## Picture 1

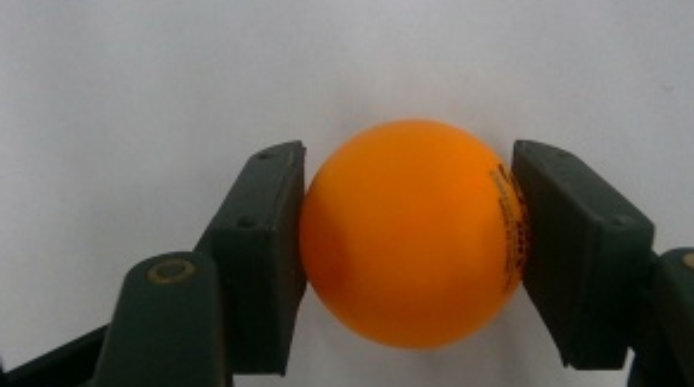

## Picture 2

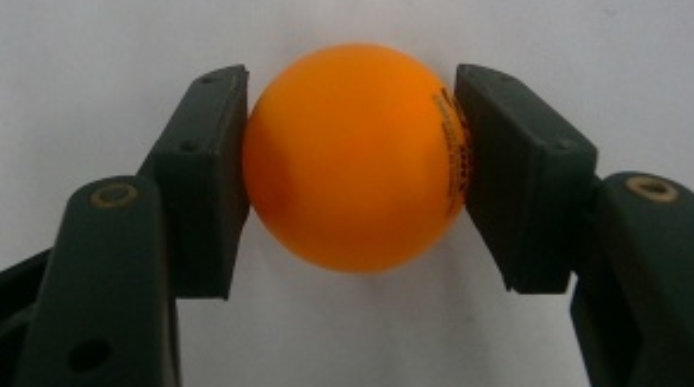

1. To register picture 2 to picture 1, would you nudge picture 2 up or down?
down
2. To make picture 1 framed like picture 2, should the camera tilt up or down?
down
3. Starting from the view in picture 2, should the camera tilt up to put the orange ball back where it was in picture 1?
yes
